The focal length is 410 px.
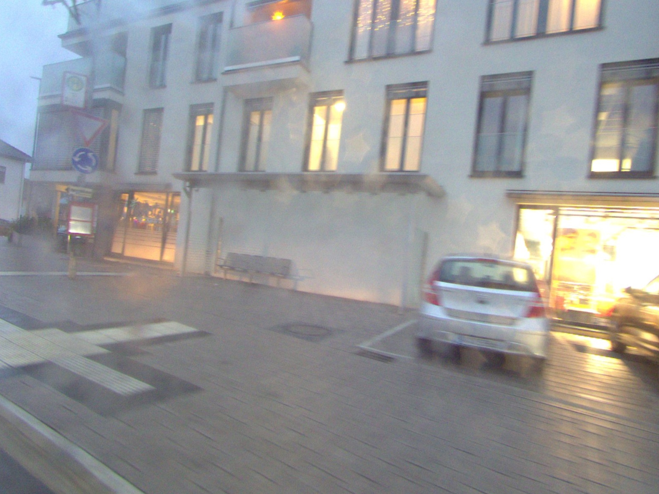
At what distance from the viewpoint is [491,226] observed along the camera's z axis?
32.2 ft

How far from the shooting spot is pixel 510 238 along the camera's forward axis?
959 centimetres

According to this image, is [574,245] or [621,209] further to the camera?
[574,245]

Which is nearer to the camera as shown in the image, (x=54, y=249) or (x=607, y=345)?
(x=607, y=345)

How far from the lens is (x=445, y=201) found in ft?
34.0

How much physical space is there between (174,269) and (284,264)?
4.72 m

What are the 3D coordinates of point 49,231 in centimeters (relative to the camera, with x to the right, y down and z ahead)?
(-1213, -65, 1769)

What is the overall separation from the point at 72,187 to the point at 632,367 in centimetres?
2126

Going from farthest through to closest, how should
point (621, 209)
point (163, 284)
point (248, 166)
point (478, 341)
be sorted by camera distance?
point (248, 166), point (163, 284), point (621, 209), point (478, 341)

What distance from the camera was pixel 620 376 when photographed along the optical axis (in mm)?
5518

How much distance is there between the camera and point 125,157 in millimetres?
16227

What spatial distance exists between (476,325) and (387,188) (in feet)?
16.3

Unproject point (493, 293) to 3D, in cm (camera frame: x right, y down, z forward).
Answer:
(208, 57, 513)

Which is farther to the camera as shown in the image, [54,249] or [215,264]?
[54,249]

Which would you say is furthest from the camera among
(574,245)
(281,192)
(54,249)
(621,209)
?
(54,249)

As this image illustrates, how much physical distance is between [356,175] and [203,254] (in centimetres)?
697

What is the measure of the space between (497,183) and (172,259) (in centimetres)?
1103

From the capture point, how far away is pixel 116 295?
25.3ft

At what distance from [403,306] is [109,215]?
12.6 metres

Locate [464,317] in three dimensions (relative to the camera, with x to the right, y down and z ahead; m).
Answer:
(1.75, 0.88, 5.24)

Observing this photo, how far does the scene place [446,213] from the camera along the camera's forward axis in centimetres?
1031

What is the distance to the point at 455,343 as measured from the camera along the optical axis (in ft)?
17.0

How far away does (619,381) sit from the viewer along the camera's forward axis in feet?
17.2
